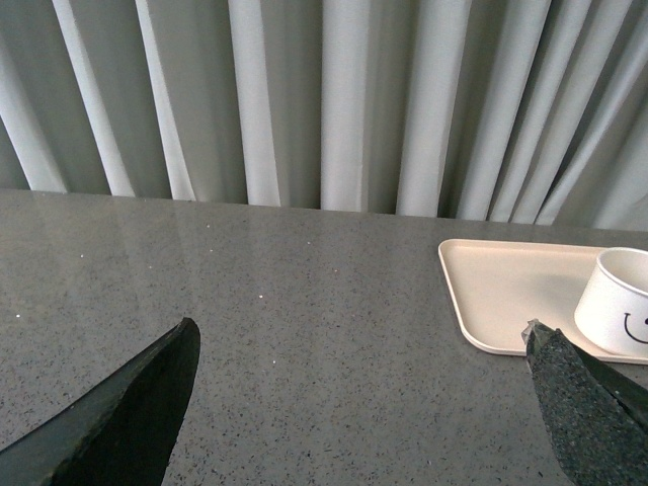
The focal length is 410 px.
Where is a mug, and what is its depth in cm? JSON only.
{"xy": [618, 302], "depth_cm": 39.7}
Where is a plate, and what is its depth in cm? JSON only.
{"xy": [506, 294], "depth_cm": 50.3}
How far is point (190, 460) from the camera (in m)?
0.313
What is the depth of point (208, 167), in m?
0.695
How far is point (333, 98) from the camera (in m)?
0.592
